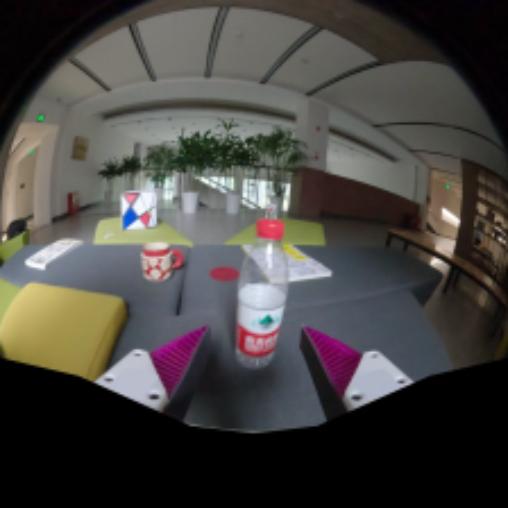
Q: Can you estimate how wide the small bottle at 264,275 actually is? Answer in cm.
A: Approximately 5.7 centimeters.
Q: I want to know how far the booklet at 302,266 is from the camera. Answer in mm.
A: 683 millimeters from the camera.
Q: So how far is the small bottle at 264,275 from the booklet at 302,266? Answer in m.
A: Approximately 0.479 meters.
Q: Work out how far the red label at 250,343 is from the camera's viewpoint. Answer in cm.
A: Roughly 26.0 centimeters.
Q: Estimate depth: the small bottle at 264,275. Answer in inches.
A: 9.1 inches.
